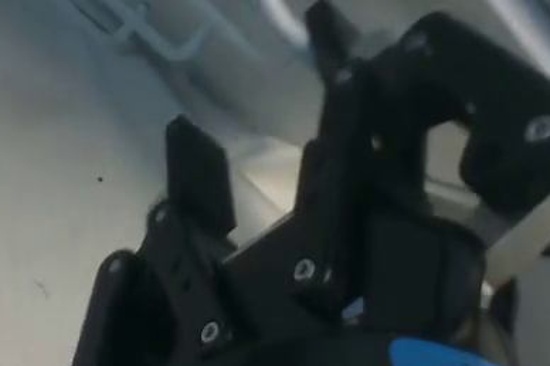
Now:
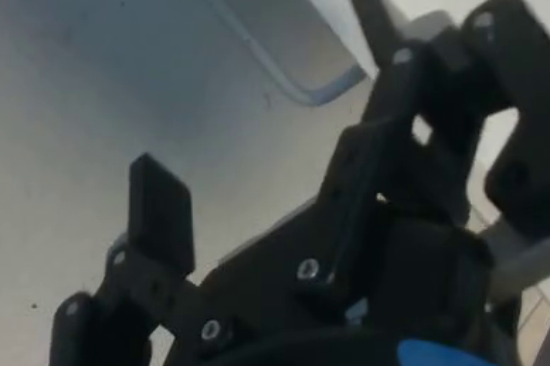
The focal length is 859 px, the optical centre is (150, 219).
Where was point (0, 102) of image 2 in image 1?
out of view
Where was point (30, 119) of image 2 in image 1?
out of view
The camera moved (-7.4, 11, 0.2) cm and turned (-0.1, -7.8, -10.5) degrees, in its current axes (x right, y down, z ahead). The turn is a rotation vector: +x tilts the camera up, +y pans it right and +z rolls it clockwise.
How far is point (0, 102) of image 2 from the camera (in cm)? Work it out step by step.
In image 1: out of view, so can't triangulate
Estimated depth: about 49.7 cm
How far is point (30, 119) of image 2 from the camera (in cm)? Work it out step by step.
In image 1: out of view, so can't triangulate
Estimated depth: about 50.4 cm
